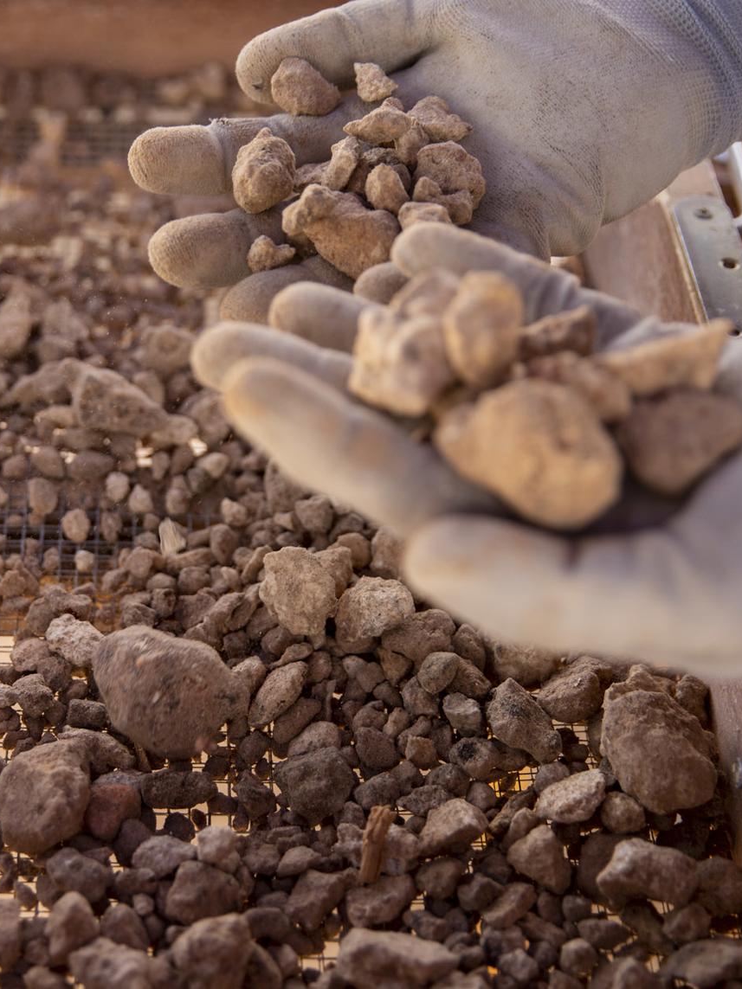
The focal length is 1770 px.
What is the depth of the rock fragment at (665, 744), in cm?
59.9
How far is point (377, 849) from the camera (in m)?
0.585
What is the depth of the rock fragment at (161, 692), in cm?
61.8
